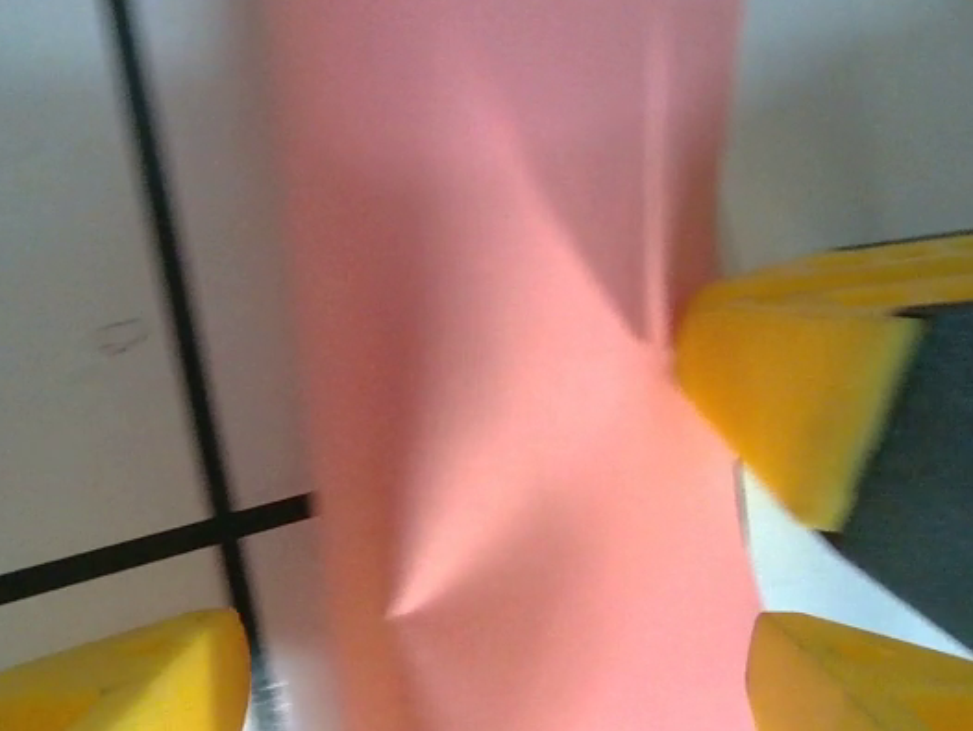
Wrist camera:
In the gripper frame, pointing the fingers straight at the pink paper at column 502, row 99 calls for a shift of 0.1 centimeters to the right and 6.0 centimeters up.
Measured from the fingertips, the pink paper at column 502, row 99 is 8.7 centimeters away.
